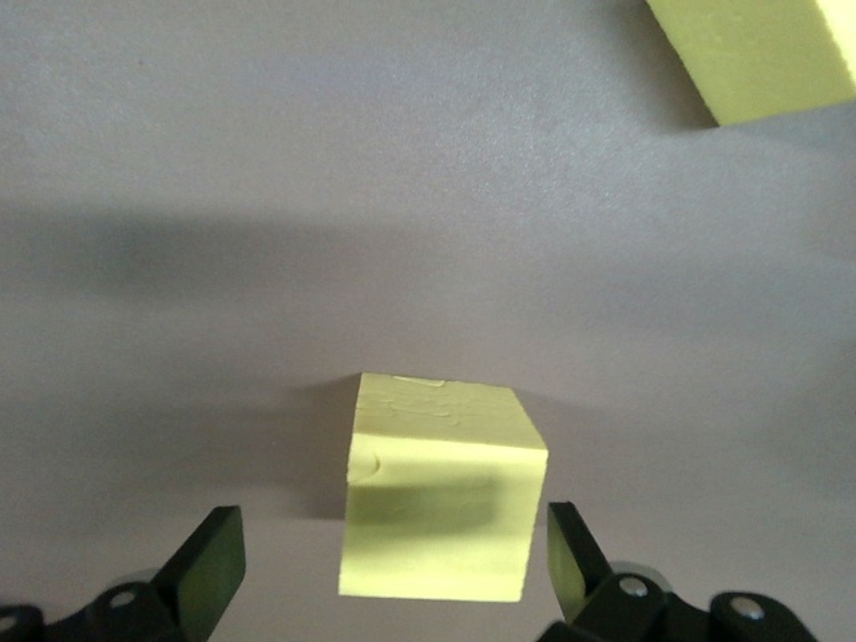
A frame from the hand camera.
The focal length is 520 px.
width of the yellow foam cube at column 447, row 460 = 6.1 cm.
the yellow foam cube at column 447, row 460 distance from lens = 16.2 cm.
